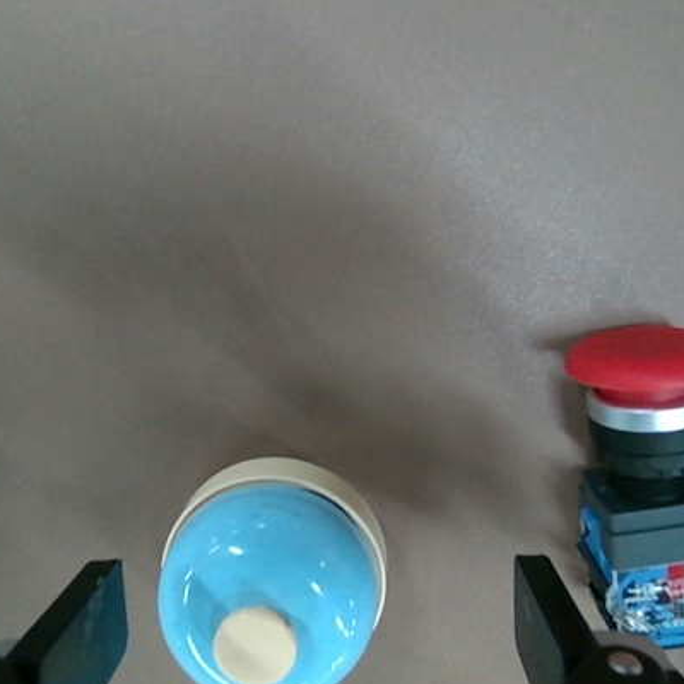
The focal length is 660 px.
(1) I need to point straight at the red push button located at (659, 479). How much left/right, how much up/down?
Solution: 0.082m to the right; 0.024m up
